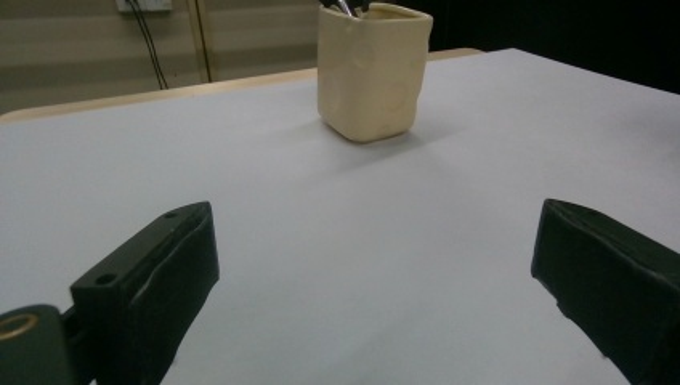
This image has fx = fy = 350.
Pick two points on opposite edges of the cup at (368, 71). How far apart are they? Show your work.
Real size ~ 9.6 cm
Edges: (318, 71), (424, 71)
Apparent size = 424 - 318 = 106 px
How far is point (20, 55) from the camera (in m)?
1.05
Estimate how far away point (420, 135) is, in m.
0.35
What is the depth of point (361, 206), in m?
0.26
